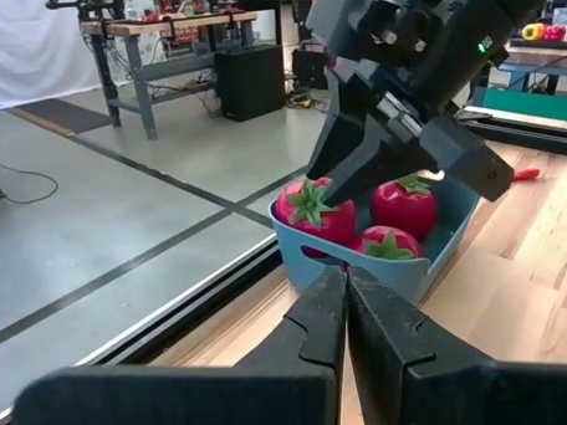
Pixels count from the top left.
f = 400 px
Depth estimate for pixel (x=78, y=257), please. 2062 mm
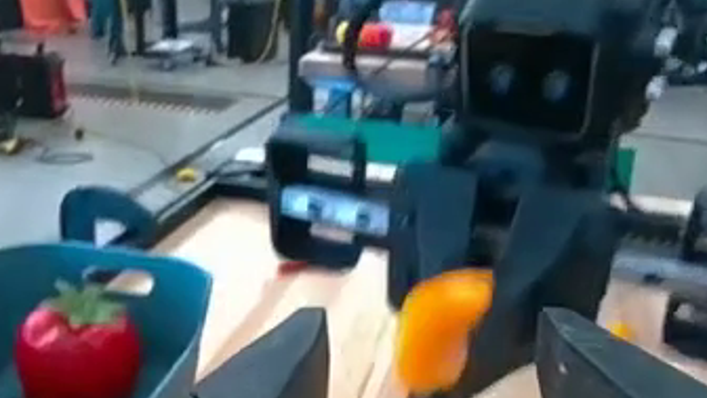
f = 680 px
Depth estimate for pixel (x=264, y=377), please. 76 mm
